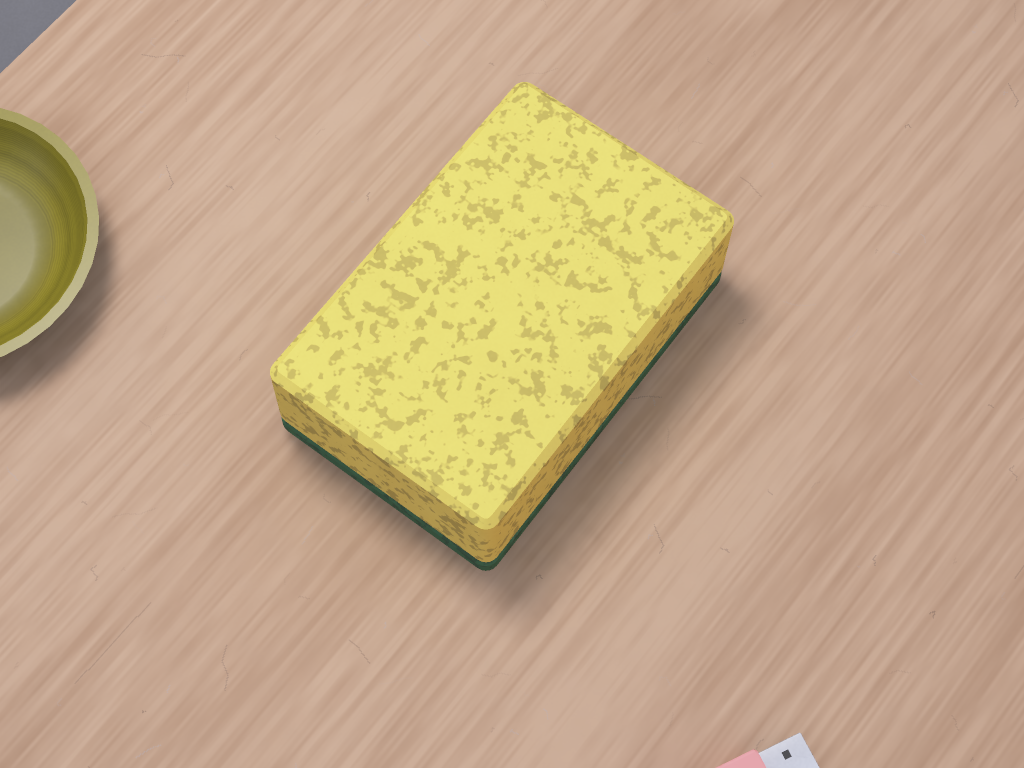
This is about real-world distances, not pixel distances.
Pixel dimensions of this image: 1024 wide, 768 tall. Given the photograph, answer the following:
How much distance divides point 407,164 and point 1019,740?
0.218 metres

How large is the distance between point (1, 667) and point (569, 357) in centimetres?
15.8

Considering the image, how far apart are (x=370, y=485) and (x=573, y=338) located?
0.211 ft

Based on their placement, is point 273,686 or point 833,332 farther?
point 833,332

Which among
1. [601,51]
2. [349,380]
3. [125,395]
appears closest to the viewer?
[349,380]

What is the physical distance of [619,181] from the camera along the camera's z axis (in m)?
0.494

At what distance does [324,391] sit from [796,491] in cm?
12.3

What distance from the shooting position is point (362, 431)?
467 millimetres

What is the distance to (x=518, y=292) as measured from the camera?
1.582 feet

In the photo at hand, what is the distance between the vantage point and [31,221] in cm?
52.3

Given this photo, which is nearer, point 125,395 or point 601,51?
point 125,395

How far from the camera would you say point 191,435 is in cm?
50.4

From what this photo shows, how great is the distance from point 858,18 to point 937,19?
22 mm

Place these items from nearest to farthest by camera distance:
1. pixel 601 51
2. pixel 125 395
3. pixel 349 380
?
pixel 349 380, pixel 125 395, pixel 601 51

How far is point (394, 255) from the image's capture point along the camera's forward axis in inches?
19.12

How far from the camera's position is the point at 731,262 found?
20.68 inches

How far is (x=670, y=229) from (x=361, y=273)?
7.7 cm

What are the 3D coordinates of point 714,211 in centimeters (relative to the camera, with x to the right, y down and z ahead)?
(5.1, -4.3, 49.1)

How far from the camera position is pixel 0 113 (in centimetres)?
52.3

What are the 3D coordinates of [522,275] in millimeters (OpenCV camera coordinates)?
(3, -27, 484)

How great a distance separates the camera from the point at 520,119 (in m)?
0.501

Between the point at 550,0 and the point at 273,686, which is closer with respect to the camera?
the point at 273,686

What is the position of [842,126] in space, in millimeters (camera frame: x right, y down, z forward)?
(91, -71, 542)
